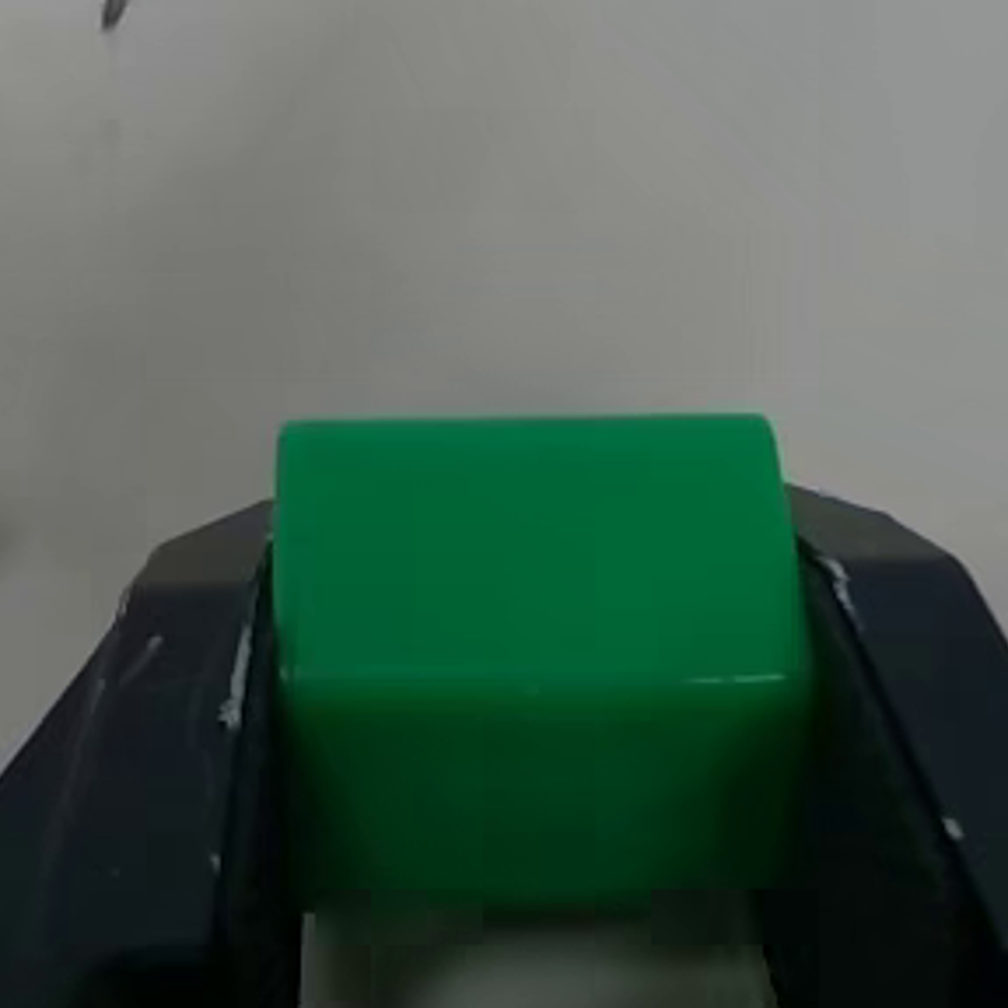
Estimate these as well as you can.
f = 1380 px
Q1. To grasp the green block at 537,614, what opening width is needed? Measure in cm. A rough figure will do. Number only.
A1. 3

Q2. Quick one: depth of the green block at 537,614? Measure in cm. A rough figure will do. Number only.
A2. 7

